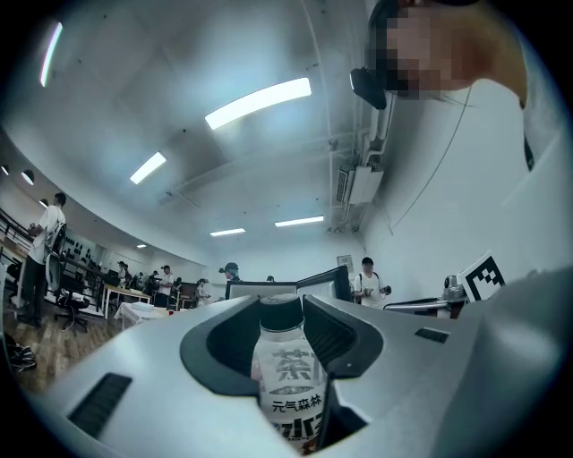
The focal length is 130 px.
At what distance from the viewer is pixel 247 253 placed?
4.844 meters

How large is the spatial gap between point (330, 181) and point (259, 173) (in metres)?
1.534

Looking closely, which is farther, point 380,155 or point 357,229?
point 357,229

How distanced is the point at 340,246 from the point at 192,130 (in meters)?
4.950

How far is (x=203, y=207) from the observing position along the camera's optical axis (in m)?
3.739

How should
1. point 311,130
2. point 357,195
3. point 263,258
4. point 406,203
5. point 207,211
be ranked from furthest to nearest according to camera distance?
point 263,258 > point 207,211 > point 357,195 > point 311,130 > point 406,203

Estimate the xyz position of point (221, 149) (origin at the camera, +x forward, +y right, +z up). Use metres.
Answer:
(2.276, -1.265, 1.549)

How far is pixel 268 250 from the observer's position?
186.93 inches

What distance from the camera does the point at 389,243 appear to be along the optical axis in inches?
98.49

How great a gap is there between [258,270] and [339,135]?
173.81 inches

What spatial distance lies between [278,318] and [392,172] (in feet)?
9.576

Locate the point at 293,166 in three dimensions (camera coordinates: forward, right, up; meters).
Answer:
(2.696, 0.147, 1.310)

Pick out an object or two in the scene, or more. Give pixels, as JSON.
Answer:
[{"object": "bottle", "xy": [288, 381]}]

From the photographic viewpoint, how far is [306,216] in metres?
4.262

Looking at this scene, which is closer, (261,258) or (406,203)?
(406,203)

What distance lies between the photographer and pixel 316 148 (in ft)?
7.509

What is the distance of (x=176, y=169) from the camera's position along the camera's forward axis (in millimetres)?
2503

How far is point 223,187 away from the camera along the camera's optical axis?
3092 mm
